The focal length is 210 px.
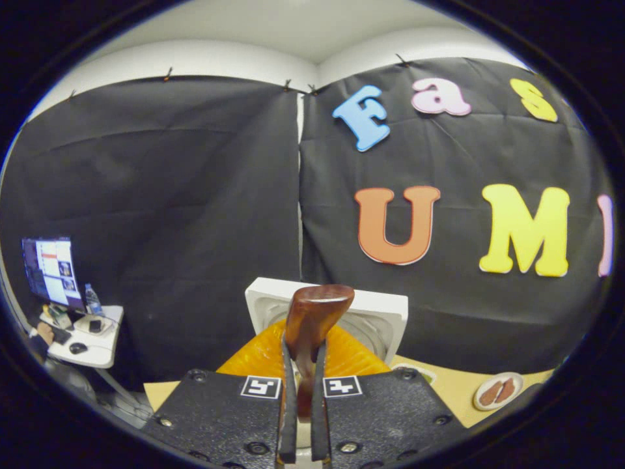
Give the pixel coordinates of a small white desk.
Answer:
(90, 352)

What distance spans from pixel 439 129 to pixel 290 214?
731 mm

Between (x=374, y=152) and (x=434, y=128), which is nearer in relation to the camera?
(x=434, y=128)

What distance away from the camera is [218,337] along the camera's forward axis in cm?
86.1

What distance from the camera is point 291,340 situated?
99mm

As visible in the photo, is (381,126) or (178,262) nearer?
(381,126)

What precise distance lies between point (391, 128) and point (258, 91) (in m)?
0.70

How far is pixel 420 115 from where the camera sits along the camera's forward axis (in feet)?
1.98

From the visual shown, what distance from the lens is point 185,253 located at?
85.9cm

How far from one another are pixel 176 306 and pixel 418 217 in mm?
1204

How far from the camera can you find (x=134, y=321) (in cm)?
68.8

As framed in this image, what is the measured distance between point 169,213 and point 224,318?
642mm

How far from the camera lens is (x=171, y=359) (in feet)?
2.63

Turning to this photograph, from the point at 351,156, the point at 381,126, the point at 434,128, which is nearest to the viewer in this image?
the point at 434,128

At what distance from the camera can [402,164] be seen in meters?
0.68

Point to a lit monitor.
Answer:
(50, 271)

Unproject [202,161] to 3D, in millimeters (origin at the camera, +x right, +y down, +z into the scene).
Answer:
(-511, -397, 837)

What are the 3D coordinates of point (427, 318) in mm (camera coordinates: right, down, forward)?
(386, 310, 569)

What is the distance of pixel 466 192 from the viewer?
0.53 meters
